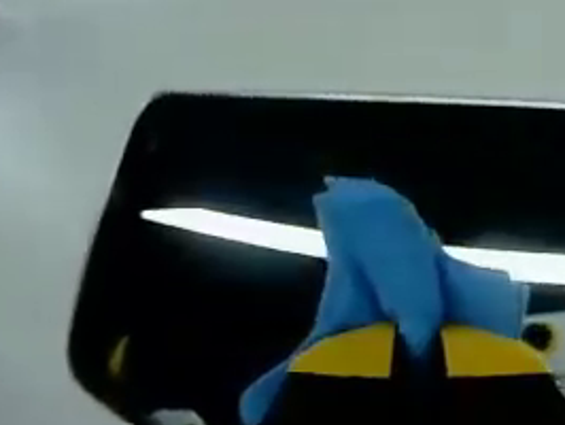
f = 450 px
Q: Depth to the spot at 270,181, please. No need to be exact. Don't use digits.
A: eighteen centimetres
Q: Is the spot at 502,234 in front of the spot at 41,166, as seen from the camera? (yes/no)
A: yes
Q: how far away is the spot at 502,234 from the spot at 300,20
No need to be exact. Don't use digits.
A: fourteen centimetres
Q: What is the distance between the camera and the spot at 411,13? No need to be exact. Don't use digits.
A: seventeen centimetres
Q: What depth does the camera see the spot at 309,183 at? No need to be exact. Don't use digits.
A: seventeen centimetres
